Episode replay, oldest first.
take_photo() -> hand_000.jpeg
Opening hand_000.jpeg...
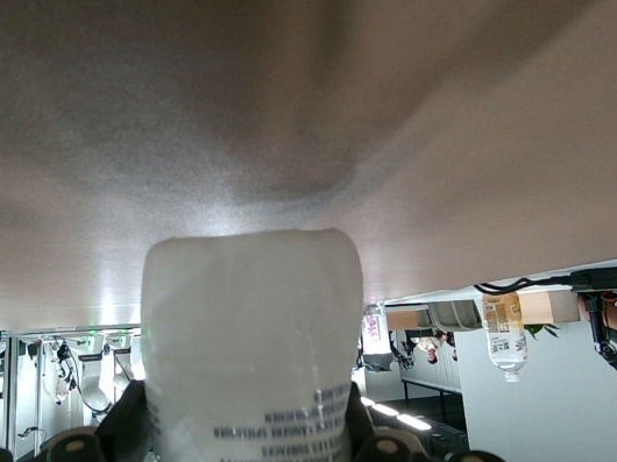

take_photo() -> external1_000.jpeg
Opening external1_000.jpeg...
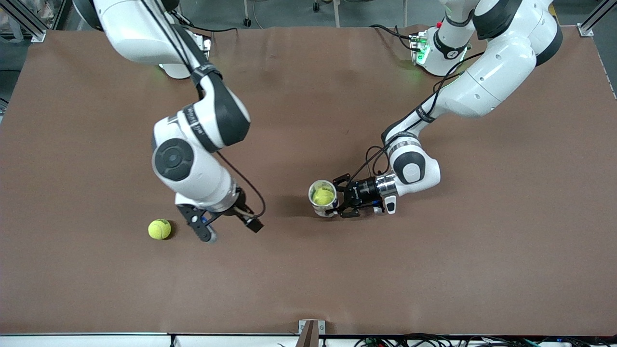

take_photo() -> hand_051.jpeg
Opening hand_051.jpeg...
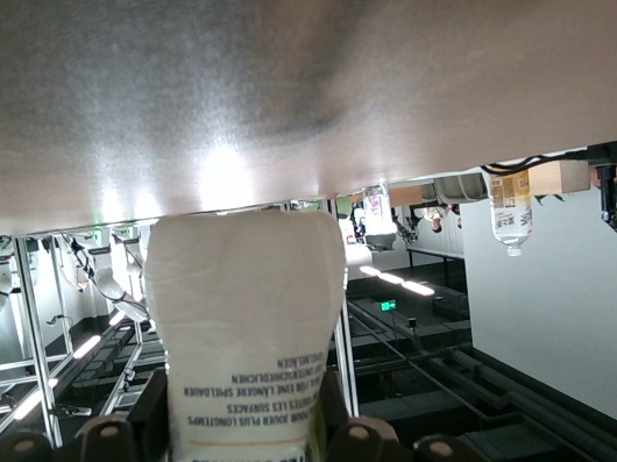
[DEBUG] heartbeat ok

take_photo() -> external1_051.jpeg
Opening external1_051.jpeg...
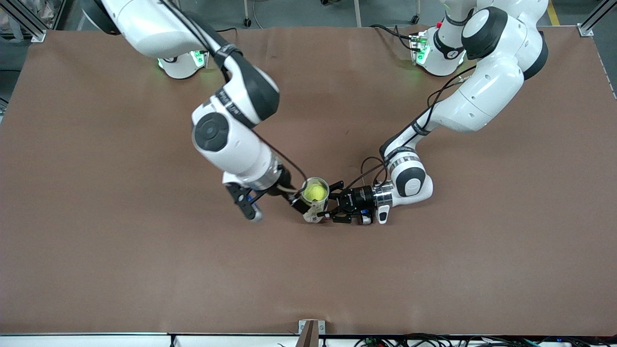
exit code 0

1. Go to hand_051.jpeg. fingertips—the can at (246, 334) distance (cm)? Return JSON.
{"result_cm": 5.4}
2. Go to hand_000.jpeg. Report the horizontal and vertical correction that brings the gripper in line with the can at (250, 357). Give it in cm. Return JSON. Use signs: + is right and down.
{"right_cm": 0.5, "down_cm": -3.5}
